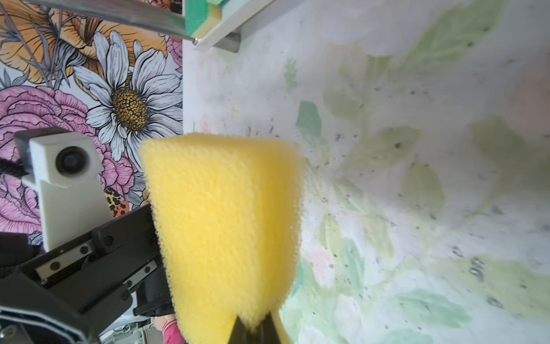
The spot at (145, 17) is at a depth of 27.3 cm.
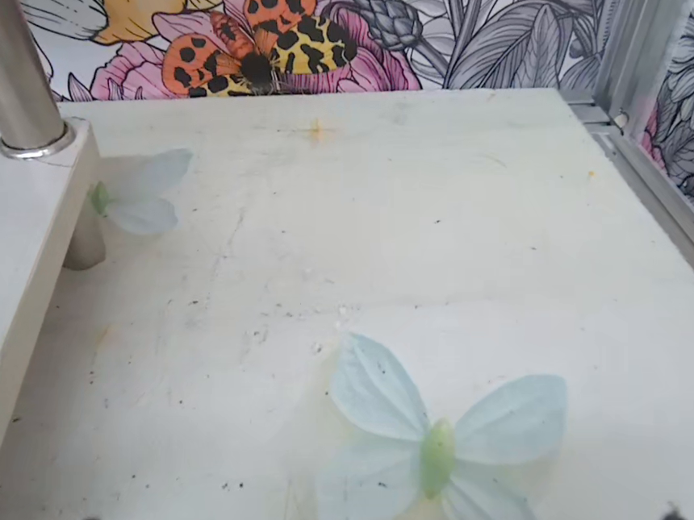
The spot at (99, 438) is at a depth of 22.5 cm.
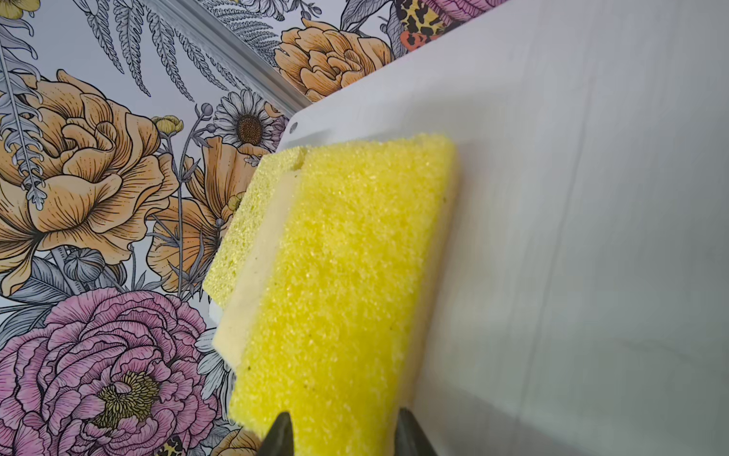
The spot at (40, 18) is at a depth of 43.7 cm.
